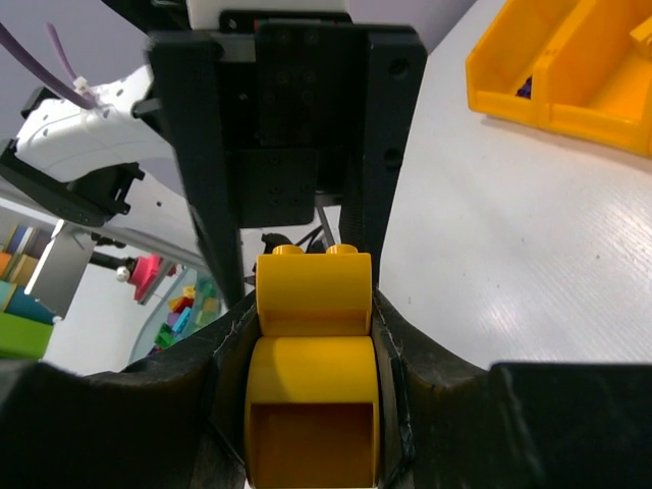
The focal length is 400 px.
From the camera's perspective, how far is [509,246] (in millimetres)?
444

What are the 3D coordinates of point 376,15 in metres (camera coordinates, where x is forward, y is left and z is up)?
(0.697, -0.075, 0.398)

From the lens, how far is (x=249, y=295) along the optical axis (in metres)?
0.13

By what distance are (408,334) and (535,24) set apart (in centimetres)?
55.9

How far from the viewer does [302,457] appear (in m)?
0.10

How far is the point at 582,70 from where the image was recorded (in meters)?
0.41

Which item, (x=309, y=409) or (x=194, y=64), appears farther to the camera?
(x=194, y=64)

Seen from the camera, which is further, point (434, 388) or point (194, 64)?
point (194, 64)

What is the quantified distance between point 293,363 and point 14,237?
327.3cm

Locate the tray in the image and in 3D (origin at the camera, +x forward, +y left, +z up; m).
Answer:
(509, 97), at (0.467, -0.207, 0.171)

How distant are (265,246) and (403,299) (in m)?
0.20

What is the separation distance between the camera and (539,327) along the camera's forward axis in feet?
1.26

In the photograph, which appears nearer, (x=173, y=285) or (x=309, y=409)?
(x=309, y=409)

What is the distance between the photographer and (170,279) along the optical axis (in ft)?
4.62

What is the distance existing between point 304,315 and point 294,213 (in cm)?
9.2

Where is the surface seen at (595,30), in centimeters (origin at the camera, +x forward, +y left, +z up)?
(39.7, -26.3, 21.3)

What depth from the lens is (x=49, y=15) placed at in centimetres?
58.8

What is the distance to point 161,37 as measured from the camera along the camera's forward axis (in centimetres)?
12.6
